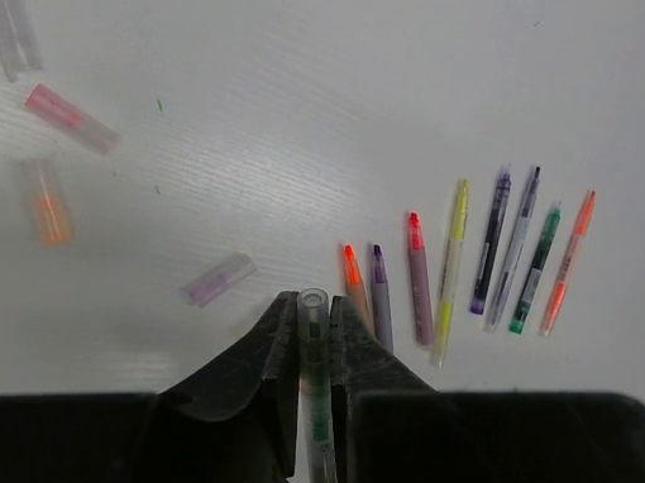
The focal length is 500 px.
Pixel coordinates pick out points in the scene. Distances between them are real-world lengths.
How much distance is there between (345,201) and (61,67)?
0.561ft

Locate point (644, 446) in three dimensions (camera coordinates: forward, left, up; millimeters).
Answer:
(31, -21, -13)

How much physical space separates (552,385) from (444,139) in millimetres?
275

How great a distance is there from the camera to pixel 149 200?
0.850 ft

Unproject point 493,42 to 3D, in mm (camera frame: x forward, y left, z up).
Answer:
(367, -128, 149)

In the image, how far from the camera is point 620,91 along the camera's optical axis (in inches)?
18.00

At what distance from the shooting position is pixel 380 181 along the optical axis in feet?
1.087

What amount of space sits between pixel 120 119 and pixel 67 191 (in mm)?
43

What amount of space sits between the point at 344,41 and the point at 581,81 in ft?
0.806

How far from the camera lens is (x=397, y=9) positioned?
320 millimetres

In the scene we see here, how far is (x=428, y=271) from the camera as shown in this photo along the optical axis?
366 mm

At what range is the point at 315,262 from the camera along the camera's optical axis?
31.4 centimetres

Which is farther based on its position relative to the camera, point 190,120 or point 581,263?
point 581,263

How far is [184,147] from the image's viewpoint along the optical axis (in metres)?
0.264

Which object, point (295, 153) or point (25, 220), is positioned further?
point (295, 153)

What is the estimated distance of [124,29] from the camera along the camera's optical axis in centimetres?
24.2

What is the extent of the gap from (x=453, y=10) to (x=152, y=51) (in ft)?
0.690

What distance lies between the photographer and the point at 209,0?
0.854 feet

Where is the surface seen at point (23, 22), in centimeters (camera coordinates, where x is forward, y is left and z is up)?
(22.2, 13.2, 9.7)

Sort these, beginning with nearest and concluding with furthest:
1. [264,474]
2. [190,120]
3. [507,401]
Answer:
[507,401] < [264,474] < [190,120]

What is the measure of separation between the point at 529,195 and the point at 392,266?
14.8cm

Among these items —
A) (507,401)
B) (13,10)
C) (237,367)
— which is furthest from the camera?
(13,10)

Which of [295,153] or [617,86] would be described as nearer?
[295,153]
